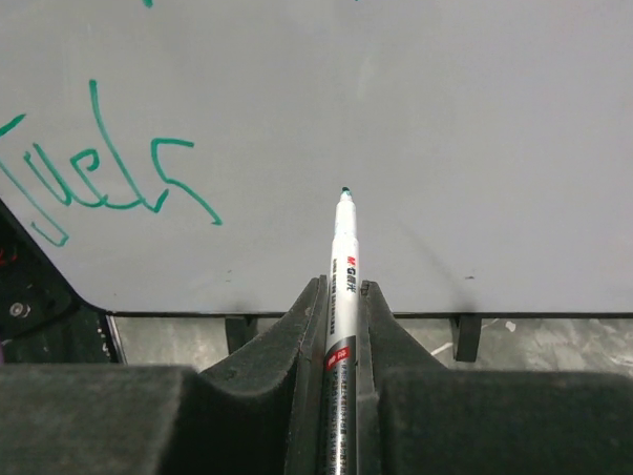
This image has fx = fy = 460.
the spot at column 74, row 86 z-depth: 8 inches
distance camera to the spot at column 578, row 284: 10 inches
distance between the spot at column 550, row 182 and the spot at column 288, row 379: 7 inches
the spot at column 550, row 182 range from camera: 8 inches
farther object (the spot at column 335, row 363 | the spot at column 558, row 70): the spot at column 558, row 70
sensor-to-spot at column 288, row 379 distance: 3 inches
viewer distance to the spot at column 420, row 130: 8 inches
